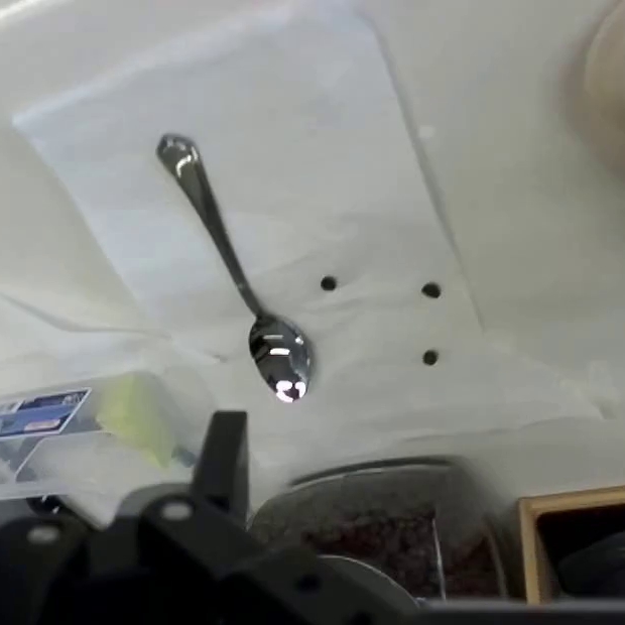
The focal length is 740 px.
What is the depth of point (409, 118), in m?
0.333
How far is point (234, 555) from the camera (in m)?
0.099
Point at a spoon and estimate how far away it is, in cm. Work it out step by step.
Pixel: (275, 339)
Opposite edges: (179, 135), (302, 396)
Apparent size = sqrt((302 - 179)**2 + (396 - 135)**2) = 289 px
Physical size ~ 16.3 cm
Distance = focal length * physical size / apparent size = 740 * 16.3 / 289 = 41.7 cm
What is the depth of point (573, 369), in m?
0.422
